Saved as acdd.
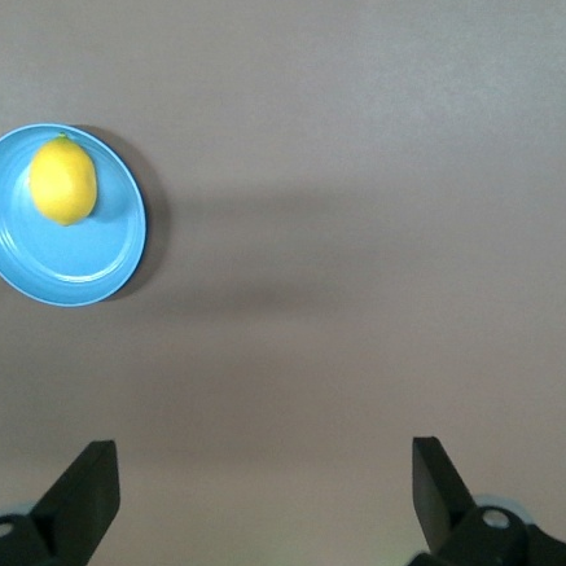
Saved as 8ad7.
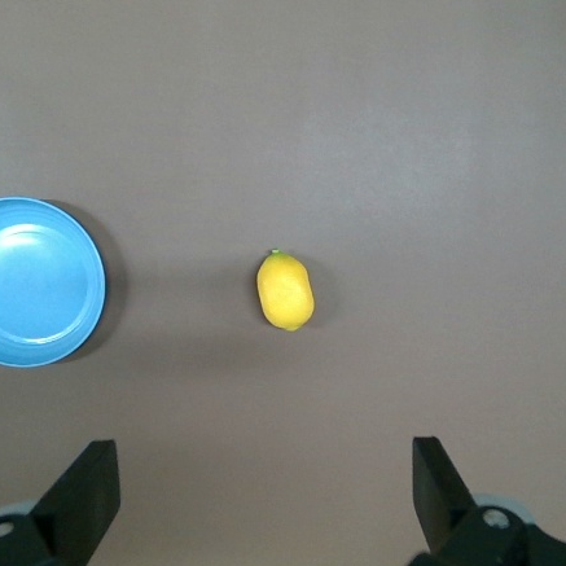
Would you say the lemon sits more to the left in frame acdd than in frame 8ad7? yes
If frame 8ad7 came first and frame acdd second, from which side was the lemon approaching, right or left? right
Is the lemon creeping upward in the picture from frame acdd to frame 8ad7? no
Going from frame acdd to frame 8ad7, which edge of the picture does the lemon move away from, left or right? left
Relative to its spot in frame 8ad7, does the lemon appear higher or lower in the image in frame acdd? higher
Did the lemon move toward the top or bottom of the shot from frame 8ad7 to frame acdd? top
